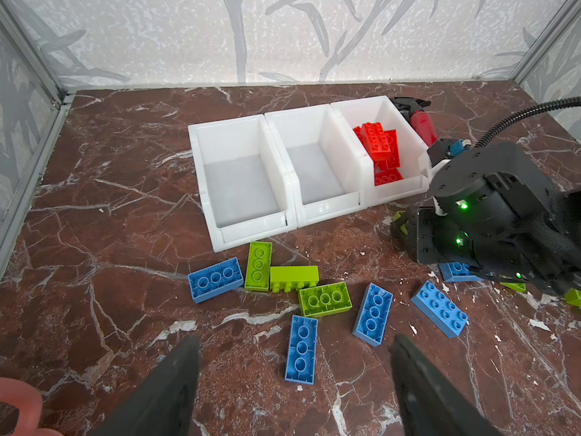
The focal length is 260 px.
> Lateral offset, tool tip to the empty bin at pixel (326,208), in cm?
5.2 right
> Along the gripper's forward direction, how far do the fingertips have left to the empty bin at pixel (326,208), in cm?
28.2
